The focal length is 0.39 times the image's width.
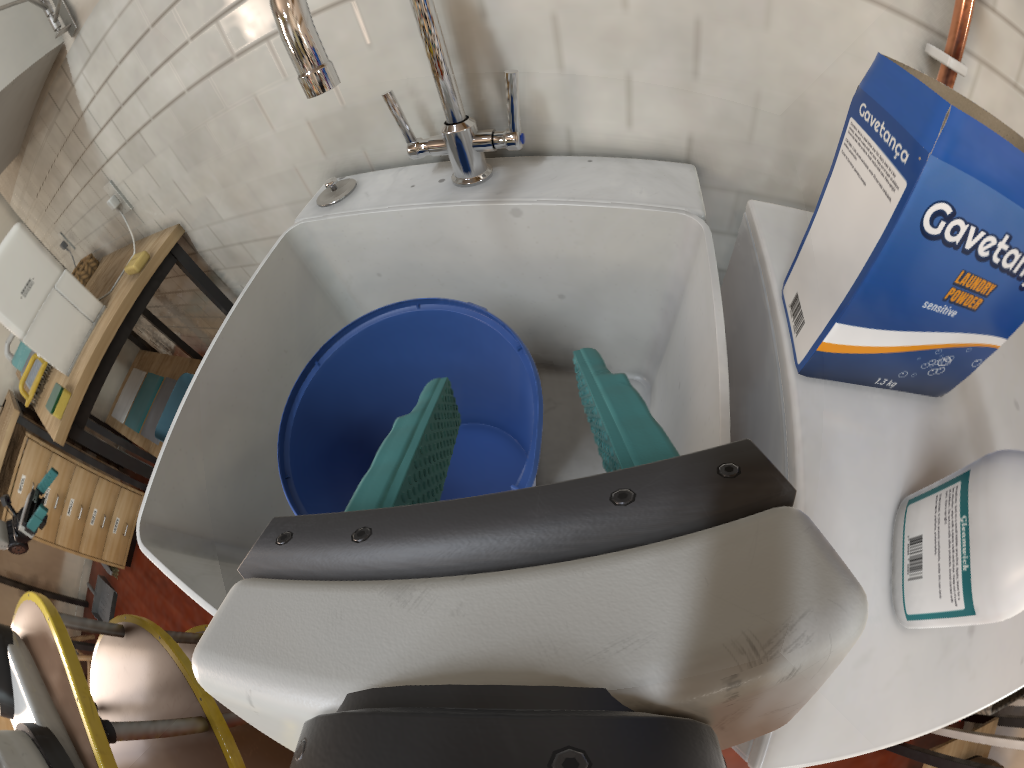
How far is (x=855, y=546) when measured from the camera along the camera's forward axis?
193 millimetres

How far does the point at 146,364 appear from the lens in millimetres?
1484

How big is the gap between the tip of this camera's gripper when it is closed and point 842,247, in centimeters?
23.6

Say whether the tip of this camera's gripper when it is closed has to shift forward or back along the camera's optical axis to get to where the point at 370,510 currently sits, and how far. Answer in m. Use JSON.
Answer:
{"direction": "back", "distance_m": 0.107}

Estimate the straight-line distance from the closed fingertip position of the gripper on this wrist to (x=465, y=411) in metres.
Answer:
0.423

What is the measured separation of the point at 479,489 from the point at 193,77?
83.0 cm

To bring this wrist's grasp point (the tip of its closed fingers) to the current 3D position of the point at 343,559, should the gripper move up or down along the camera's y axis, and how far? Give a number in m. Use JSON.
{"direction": "down", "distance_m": 0.031}

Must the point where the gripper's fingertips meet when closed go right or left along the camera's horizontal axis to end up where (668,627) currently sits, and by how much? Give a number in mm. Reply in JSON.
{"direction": "right", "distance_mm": 18}

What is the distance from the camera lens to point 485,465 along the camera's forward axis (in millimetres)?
590

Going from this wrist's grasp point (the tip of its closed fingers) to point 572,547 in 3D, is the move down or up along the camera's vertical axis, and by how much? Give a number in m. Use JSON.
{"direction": "down", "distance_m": 0.024}

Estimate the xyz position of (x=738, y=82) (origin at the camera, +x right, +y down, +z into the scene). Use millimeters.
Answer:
(248, -330, 295)

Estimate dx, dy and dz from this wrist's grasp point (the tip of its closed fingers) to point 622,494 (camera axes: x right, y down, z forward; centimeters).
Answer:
(1.8, 1.8, -11.9)

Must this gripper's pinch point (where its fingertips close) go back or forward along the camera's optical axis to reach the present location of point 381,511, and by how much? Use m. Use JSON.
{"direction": "back", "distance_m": 0.109}

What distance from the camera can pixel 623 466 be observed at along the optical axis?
0.092 meters

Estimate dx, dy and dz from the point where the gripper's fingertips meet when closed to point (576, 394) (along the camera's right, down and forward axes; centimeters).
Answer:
(10.1, 1.5, 44.1)

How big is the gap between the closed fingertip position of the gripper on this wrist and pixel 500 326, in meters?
0.219

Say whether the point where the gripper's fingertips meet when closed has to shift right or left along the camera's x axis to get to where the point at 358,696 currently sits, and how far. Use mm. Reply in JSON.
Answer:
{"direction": "left", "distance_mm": 21}

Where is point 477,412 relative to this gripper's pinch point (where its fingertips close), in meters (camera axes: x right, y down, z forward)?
(-0.054, 0.042, 0.412)

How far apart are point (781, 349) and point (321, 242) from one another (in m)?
0.594

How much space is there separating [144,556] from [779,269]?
2375mm
